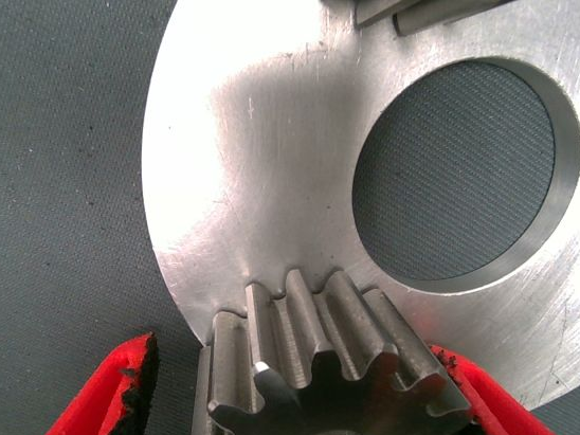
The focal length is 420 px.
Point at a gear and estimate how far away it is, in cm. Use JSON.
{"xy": [325, 406], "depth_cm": 6.8}
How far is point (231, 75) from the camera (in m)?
0.078
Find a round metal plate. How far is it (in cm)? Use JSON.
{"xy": [269, 94], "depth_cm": 8.0}
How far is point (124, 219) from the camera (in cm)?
9.3
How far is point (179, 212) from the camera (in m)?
0.087
